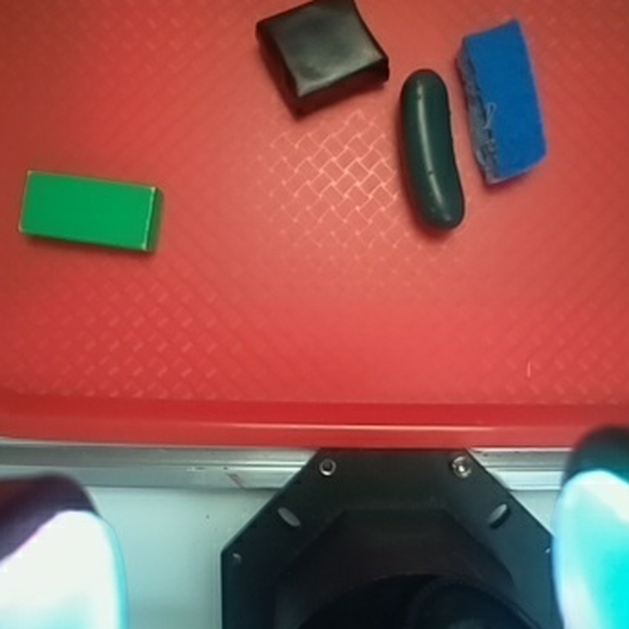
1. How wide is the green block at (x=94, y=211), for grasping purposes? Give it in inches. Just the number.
1.2
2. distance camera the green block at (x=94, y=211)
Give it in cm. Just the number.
26.4
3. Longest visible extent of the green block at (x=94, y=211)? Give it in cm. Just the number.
6.2
